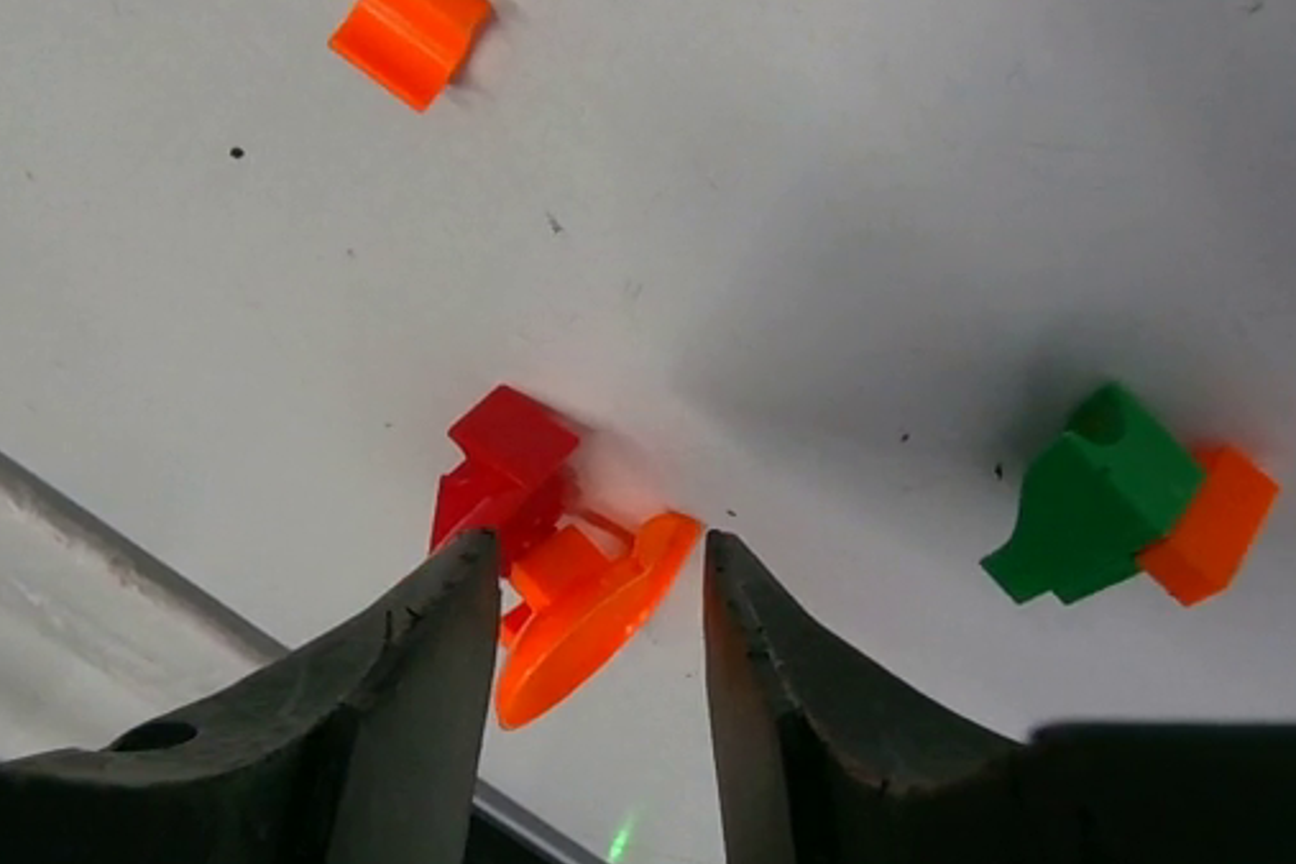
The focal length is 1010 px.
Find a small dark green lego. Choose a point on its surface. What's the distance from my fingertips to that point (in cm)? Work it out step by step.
Where the fingertips would meet: at (597, 551), depth ≈ 14.9 cm
Small dark green lego: at (1105, 494), depth ≈ 13.9 cm
Ahead = object depth - fingertip depth = 13.9 - 14.9 = -1.0 cm
Right of the fingertips ≈ 7.1 cm
Down from the fingertips ≈ -0.9 cm
Straight-line distance = sqrt(ahead^2 + right^2 + down^2) = sqrt((-1.0)^2 + 7.1^2 + (-0.9)^2) = 7.2 cm
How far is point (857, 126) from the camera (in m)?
0.131
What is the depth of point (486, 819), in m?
0.346
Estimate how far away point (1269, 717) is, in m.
0.188
